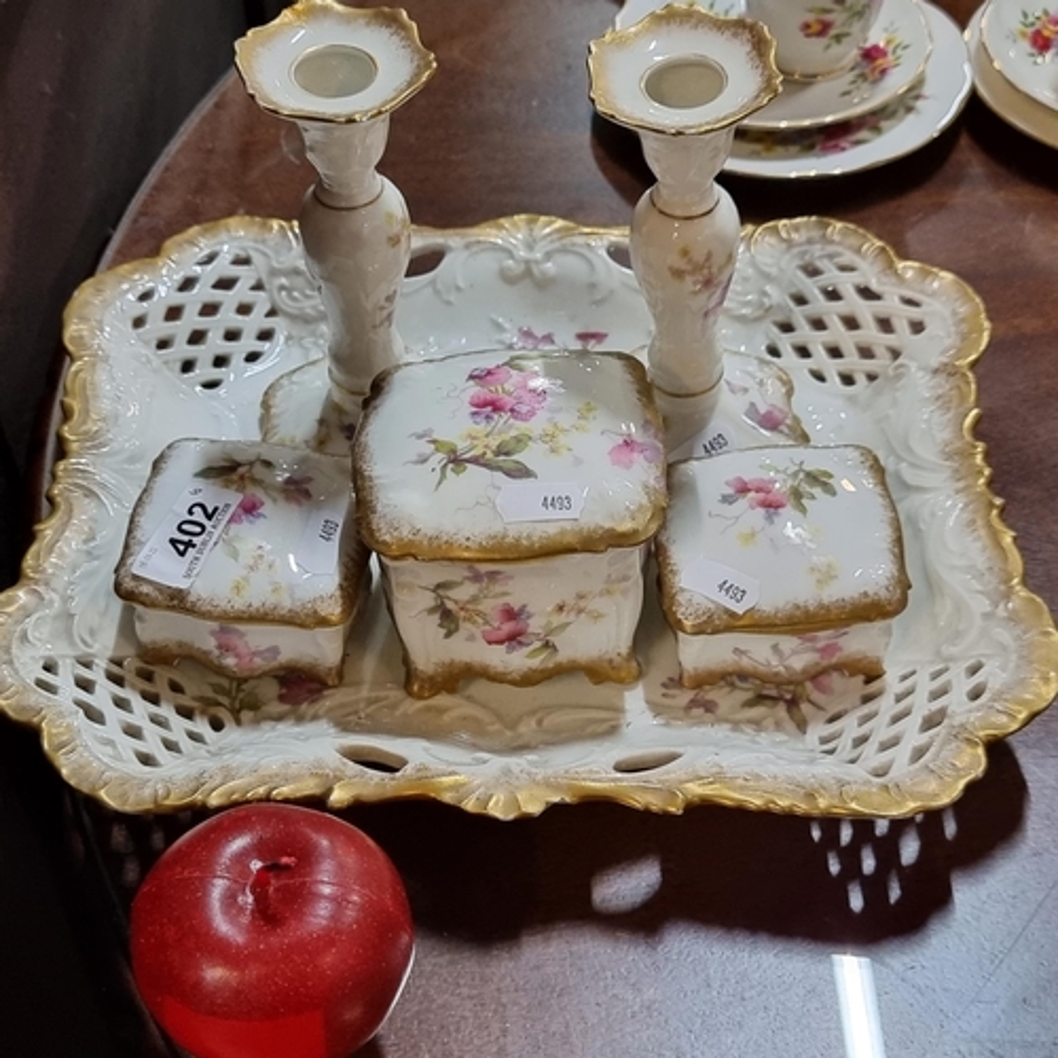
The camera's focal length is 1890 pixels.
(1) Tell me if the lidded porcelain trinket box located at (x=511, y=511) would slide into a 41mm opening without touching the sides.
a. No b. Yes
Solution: a
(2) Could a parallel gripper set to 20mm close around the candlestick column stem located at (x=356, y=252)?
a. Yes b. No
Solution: b
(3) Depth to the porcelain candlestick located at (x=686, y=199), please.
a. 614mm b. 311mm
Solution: a
